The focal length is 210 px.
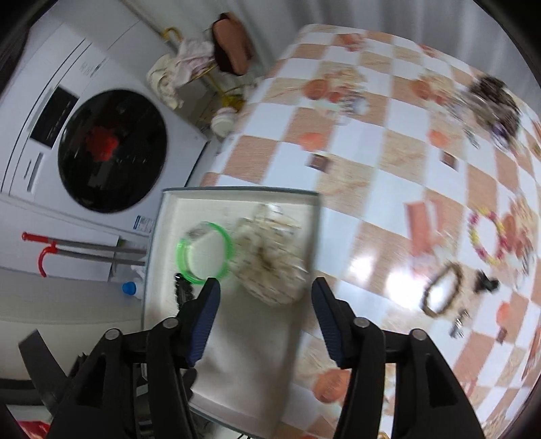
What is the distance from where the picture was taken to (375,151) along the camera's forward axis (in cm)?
21.2

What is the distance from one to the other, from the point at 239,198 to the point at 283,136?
4.03 inches

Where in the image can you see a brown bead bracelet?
(442, 290)

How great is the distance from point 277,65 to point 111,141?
2.096ft

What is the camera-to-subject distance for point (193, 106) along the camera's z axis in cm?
106.1

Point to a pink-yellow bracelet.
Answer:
(487, 235)

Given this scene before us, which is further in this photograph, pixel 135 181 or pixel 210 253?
pixel 135 181

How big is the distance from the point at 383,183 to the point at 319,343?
0.621 ft

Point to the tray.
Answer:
(313, 216)

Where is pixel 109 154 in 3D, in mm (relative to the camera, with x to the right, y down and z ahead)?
(-572, -279, 568)

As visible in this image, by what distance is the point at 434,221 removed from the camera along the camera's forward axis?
0.569 ft

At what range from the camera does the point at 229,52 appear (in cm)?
49.1

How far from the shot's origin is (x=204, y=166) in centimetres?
103.6

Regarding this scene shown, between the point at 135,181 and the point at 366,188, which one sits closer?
the point at 366,188

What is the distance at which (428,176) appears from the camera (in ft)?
0.599

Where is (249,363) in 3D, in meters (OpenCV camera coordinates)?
(-0.018, 0.156, 0.208)

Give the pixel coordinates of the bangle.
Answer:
(204, 253)

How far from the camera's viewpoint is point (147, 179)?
0.781 m

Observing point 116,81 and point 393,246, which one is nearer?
point 393,246

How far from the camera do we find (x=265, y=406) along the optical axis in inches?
7.48

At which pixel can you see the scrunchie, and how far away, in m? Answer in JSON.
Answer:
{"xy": [271, 259], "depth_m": 0.197}

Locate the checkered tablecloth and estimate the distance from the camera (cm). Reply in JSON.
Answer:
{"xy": [371, 169], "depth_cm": 21.0}

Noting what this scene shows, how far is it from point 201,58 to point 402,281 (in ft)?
2.747
